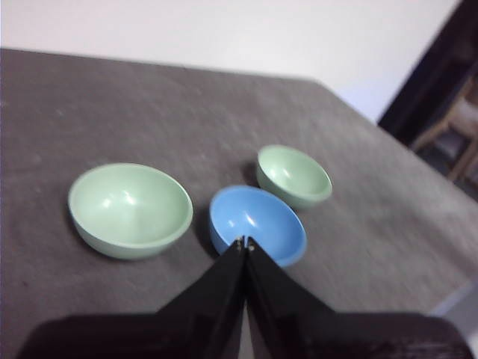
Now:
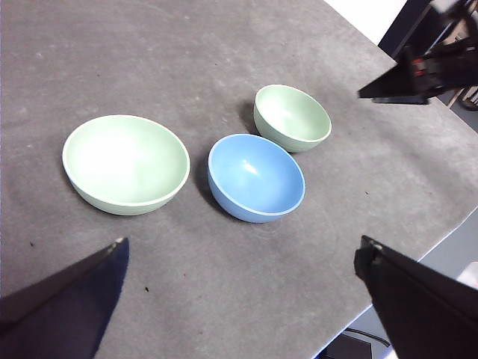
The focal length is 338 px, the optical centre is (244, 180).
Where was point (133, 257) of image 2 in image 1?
[127, 303]
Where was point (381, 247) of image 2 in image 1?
on the gripper
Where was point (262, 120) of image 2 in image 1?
[263, 174]
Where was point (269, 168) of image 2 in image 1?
[269, 222]
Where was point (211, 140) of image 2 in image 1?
[214, 192]
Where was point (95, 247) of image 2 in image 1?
[90, 291]
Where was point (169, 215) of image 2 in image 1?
[168, 263]
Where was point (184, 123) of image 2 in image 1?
[189, 177]
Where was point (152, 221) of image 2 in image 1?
[150, 267]
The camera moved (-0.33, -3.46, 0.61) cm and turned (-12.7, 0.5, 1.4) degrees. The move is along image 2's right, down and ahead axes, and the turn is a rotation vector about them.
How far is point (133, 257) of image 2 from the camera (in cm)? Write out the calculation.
Match in image 1: (127, 303)
Lens distortion: small
With the camera's turn undone = (127, 303) rotated by (12.7, -0.5, -1.4) degrees = (132, 226)
Parallax in y = 226 - 257 = -31 px
Pixels from centre = 226 - 180 = 46 px
Depth = (focal length * move down - pixels from centre * move ahead) / parallax = (338 * (-3.46) - 46 * 0.61) / (-31) = (-1169.48 - 28.06) / (-31) = -1197.54 / (-31) = 38.6 cm
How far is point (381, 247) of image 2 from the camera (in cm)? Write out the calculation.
Match in image 1: it moves with the camera, so can't triangulate
Depth: about 11.9 cm
